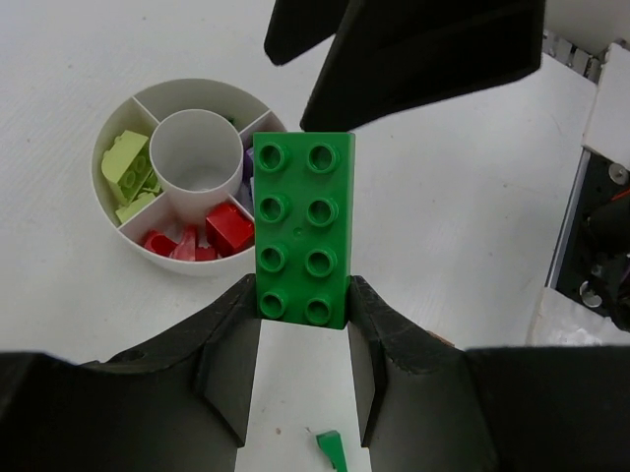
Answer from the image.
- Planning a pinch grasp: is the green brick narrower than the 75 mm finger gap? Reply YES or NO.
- YES.
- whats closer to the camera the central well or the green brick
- The green brick.
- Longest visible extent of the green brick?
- Approx. 63 mm.
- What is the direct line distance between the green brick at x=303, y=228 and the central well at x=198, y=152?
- Approx. 203 mm.
